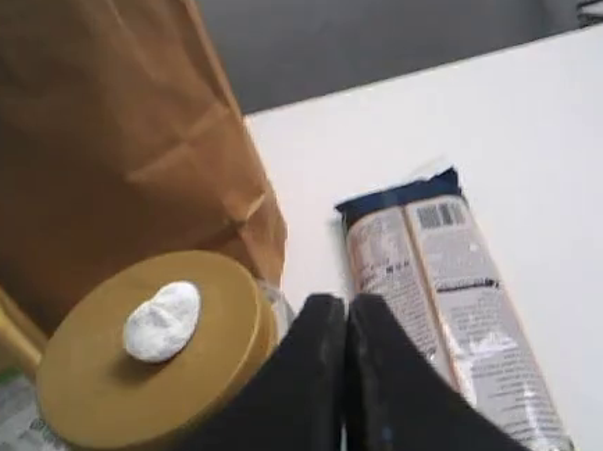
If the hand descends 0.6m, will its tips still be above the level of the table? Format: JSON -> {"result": false}
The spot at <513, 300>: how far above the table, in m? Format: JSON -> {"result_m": 0.00}
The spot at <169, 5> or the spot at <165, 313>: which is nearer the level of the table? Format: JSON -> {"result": "spot at <165, 313>"}
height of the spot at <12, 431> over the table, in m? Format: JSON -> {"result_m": 0.05}
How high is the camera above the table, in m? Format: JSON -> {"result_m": 0.35}
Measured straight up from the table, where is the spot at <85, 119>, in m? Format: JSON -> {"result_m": 0.18}
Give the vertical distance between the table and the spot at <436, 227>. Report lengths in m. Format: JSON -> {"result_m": 0.02}
